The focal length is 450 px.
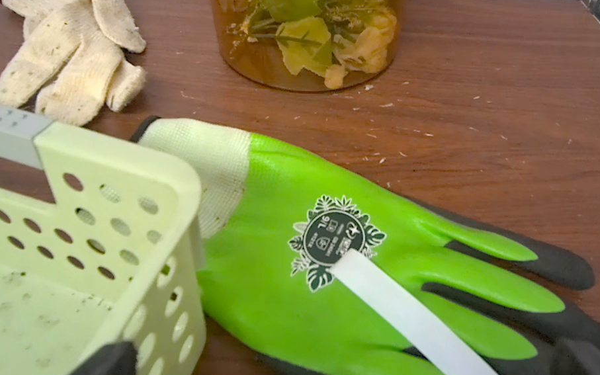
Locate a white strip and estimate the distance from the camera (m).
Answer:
(427, 337), 0.179 m

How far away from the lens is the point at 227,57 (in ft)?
1.071

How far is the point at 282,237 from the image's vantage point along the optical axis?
0.215 m

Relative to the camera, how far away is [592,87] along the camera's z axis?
1.072 feet

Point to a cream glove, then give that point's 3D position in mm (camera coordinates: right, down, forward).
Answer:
[70,53], at (-164, -91, 316)

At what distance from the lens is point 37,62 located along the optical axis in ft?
1.002

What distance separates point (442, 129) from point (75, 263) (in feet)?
0.733

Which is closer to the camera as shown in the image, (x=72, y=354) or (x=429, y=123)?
(x=72, y=354)

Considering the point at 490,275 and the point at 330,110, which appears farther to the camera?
the point at 330,110

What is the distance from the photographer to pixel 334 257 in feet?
0.668

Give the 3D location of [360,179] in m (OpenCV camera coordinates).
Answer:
(0.033, -0.005, 0.235)

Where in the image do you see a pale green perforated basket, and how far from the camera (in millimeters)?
(120, 165), 151 millimeters

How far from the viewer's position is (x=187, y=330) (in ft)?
0.539

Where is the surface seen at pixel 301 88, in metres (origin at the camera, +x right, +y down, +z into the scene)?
(0.002, -0.067, 0.312)

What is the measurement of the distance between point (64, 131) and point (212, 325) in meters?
0.097

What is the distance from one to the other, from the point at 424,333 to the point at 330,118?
15.7cm

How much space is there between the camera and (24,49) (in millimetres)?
308

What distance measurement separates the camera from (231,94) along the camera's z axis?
318 millimetres

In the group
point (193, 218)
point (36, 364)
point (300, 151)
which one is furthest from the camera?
point (300, 151)

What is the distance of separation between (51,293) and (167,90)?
154 millimetres
